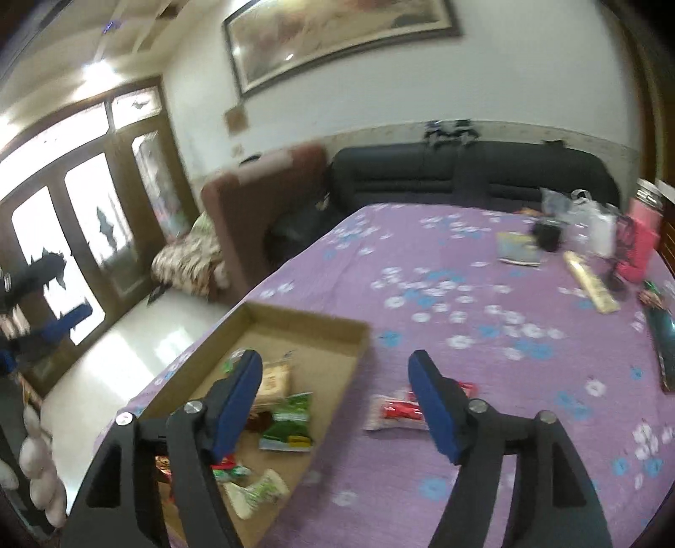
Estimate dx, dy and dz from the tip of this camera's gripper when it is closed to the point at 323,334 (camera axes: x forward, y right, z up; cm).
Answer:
(19.1, -1.7, -2.5)

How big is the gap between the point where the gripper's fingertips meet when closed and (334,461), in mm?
137

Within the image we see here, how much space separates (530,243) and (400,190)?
1089 millimetres

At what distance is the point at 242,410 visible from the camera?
3.31 inches

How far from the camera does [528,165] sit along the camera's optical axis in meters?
0.95

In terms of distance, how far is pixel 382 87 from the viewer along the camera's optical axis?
127.2 centimetres

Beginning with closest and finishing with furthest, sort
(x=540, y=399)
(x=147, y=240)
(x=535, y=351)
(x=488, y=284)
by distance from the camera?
(x=540, y=399), (x=535, y=351), (x=488, y=284), (x=147, y=240)

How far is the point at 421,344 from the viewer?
0.28 meters

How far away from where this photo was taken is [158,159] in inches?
87.36

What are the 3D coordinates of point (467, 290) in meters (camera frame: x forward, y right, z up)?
(0.339, 0.188, -0.007)

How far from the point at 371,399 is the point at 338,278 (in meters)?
0.23

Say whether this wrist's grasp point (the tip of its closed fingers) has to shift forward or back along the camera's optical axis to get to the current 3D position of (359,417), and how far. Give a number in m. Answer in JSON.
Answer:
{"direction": "forward", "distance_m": 0.099}

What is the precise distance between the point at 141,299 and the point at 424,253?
3.02m

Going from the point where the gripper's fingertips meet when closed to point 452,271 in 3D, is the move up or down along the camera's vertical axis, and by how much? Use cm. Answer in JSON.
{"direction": "up", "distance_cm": 5.9}

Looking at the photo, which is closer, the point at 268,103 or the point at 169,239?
the point at 268,103

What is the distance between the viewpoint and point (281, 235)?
1345 millimetres

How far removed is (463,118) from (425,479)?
64.87 inches

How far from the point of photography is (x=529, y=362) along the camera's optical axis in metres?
0.22

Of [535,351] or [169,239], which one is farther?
[169,239]

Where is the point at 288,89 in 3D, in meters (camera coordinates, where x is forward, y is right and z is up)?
(1.550, -0.367, 1.500)

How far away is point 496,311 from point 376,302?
170 millimetres

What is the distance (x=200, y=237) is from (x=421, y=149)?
2007 millimetres

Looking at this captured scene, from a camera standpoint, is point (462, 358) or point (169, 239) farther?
point (169, 239)

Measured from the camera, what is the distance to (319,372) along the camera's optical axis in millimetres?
281

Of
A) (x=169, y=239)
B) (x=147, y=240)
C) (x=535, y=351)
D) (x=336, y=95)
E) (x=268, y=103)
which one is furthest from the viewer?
(x=169, y=239)

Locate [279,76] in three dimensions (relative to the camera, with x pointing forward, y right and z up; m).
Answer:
(1.498, -0.441, 1.628)

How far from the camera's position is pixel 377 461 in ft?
0.61
